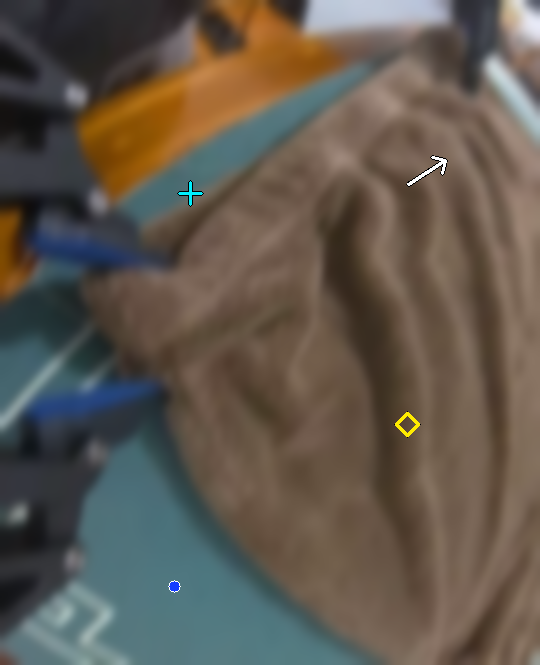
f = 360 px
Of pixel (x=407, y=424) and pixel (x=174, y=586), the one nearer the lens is pixel (x=174, y=586).
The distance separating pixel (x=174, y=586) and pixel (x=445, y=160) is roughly 0.26 metres.
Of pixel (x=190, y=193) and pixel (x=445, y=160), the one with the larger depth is pixel (x=445, y=160).
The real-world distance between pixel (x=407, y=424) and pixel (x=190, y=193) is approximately 0.13 metres.
